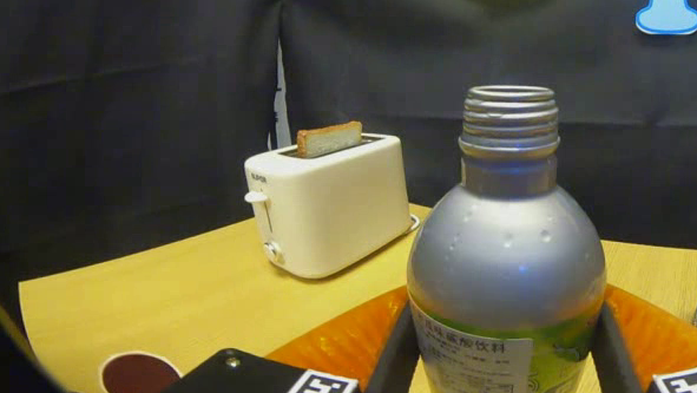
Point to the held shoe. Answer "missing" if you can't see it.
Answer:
missing
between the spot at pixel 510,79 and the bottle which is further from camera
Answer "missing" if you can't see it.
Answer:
The spot at pixel 510,79 sits farther back.
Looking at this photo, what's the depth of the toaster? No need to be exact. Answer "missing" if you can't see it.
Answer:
Close to 48 centimetres.
